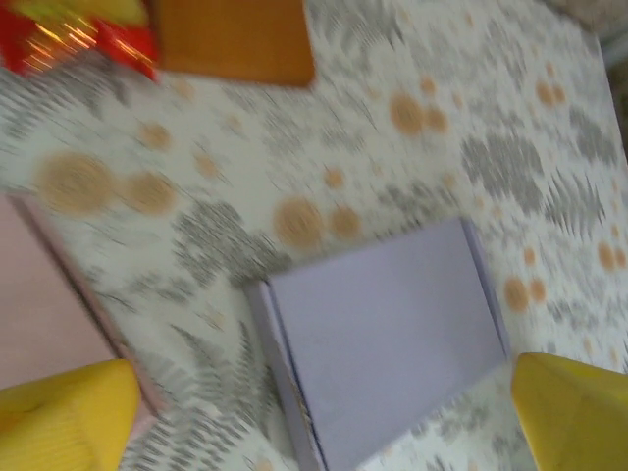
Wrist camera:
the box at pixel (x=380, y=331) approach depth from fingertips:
14.2 centimeters
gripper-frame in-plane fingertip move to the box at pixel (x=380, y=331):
4.1 centimeters to the right; 10.4 centimeters down
